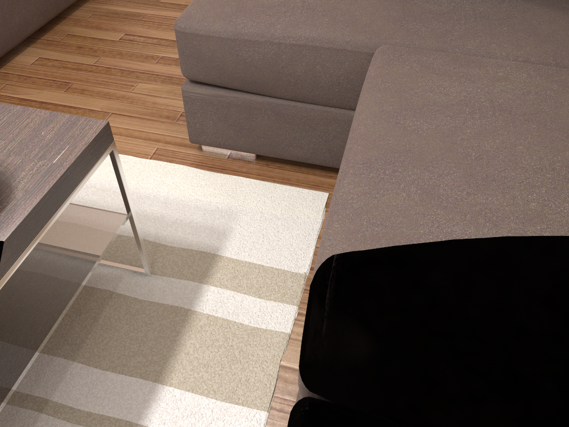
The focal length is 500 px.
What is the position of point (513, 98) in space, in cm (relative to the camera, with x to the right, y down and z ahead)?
(54, -27, 118)

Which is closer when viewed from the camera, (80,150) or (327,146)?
(80,150)

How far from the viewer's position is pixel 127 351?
1.33 metres

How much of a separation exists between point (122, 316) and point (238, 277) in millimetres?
347

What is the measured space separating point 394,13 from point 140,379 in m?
1.27

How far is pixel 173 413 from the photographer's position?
1214mm

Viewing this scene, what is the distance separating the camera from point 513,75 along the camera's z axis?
4.19 ft

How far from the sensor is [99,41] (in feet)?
8.45

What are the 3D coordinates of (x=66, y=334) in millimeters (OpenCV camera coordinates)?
(-597, 330, 1364)

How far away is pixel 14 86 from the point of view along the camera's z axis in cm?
226

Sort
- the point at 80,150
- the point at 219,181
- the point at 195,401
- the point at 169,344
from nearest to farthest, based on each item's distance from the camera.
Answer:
the point at 80,150 < the point at 195,401 < the point at 169,344 < the point at 219,181

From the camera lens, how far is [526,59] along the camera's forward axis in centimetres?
138

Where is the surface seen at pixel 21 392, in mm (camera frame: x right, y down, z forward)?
(-658, 448, 1248)

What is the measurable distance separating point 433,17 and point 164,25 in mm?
1694

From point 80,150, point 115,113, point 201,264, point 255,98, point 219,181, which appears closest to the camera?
point 80,150

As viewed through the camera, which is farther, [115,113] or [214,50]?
[115,113]

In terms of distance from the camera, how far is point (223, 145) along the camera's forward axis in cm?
185

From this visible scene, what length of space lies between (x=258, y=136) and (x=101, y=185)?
0.59 metres

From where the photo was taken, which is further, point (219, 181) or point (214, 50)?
point (219, 181)

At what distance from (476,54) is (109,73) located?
1.67 metres

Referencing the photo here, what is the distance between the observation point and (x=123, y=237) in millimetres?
1614

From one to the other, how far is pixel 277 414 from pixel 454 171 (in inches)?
28.2

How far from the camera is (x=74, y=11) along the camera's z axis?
2822 mm
